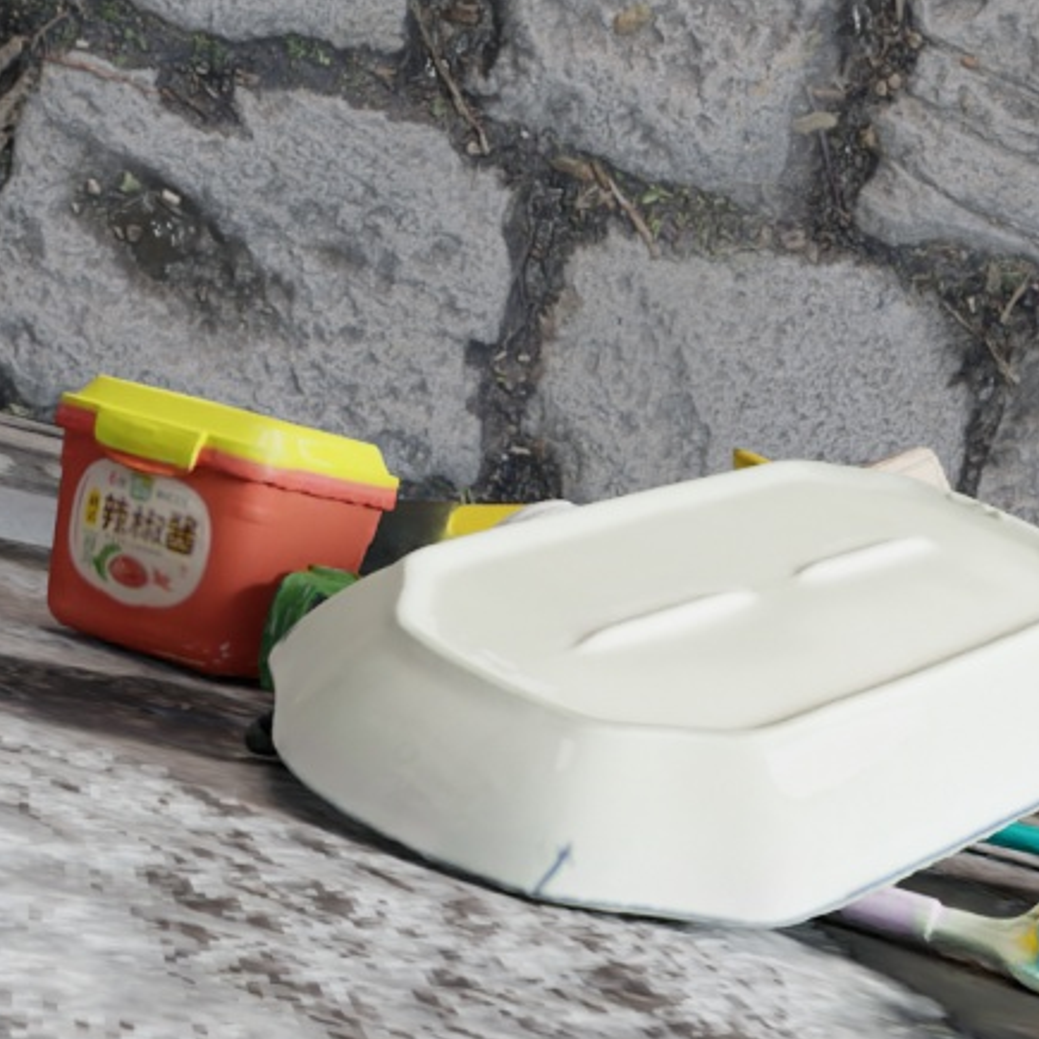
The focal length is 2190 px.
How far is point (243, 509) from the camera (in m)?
0.642
